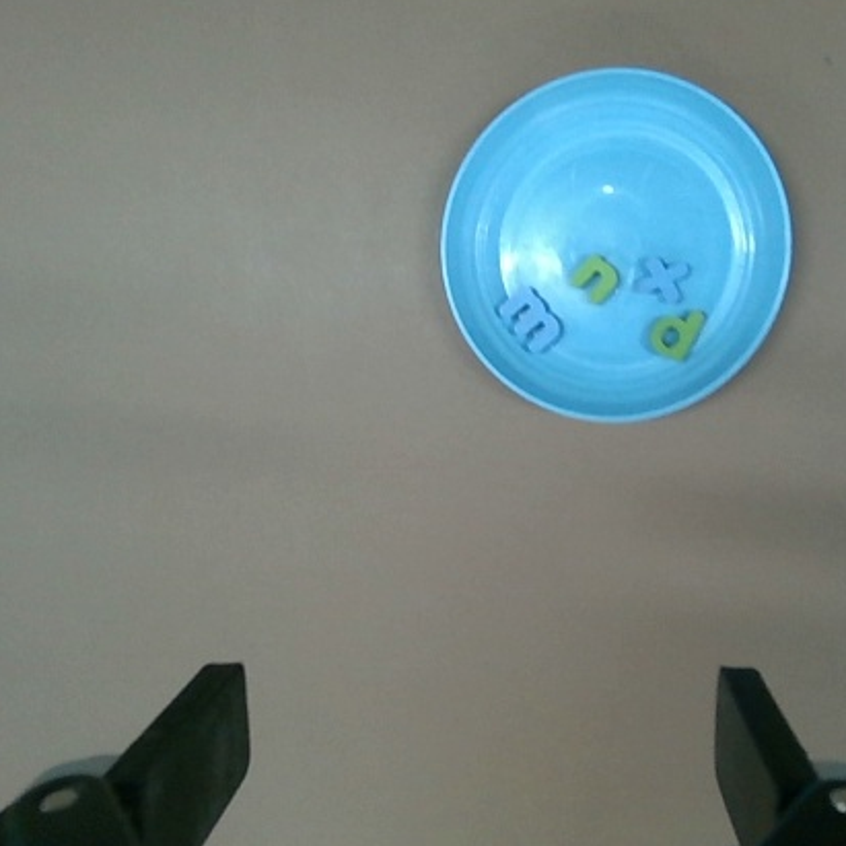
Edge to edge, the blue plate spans 19.7 cm.
